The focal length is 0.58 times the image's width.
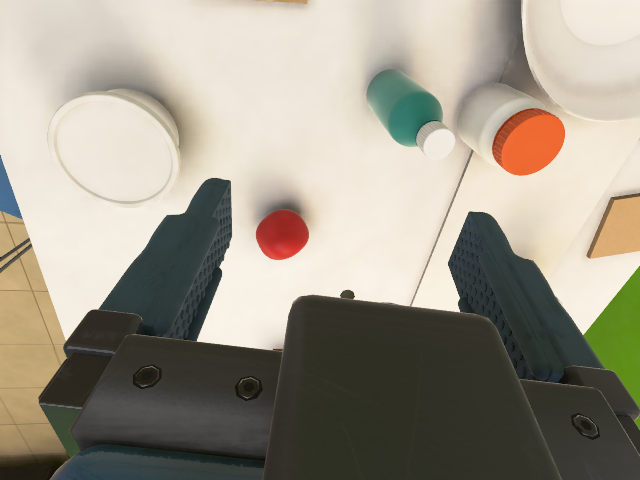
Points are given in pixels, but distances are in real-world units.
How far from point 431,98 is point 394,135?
39 millimetres

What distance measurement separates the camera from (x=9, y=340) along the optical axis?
1.518m

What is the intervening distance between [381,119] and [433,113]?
56 mm

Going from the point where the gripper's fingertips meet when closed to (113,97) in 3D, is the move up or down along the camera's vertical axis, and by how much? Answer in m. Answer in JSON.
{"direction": "up", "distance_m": 0.106}

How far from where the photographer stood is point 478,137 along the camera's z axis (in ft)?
1.189

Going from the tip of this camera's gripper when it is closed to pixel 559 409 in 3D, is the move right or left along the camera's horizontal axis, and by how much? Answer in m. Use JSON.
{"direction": "right", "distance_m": 0.034}

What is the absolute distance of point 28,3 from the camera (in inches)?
12.02

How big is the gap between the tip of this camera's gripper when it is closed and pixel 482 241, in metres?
0.053

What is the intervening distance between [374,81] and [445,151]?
0.131 meters

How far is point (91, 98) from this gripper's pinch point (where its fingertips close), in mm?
259

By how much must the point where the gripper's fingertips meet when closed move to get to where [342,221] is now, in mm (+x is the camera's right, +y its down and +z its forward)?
(17, -16, 309)

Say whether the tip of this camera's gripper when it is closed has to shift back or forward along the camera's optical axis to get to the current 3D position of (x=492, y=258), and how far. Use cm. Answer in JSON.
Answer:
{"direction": "back", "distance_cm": 3.2}

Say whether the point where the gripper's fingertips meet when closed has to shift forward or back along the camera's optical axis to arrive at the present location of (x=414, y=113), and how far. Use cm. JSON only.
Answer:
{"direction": "forward", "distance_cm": 13.1}

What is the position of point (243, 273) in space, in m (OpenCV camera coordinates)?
(-0.101, 0.044, 0.496)

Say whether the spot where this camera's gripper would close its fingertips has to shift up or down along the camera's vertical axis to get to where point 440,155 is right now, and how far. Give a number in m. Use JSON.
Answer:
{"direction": "up", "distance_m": 0.055}

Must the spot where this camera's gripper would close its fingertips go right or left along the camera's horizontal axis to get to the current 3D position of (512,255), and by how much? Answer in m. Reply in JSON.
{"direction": "right", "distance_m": 0.054}

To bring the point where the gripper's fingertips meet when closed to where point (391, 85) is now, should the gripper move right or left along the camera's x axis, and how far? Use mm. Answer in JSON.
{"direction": "right", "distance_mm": 52}

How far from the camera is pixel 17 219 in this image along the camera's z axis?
121.7 centimetres

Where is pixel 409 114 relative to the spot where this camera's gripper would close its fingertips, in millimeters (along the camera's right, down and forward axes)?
(59, -90, 134)

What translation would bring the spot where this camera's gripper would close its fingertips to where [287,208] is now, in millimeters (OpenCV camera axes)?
(-49, -31, 289)
